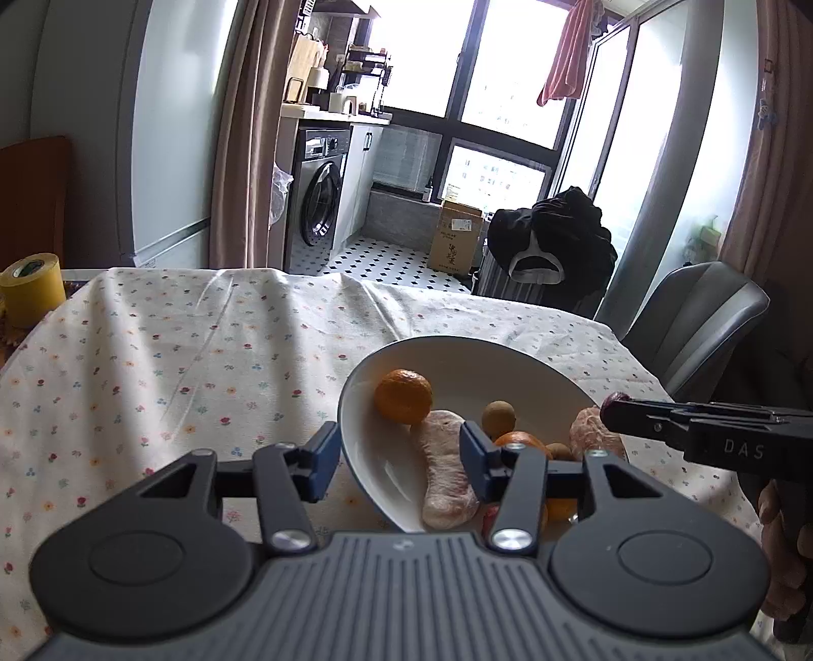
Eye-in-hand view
the large orange near (402, 398) span across (centimetres) = 3.8
the white bowl depth (from camera) (centimetres) = 30.5
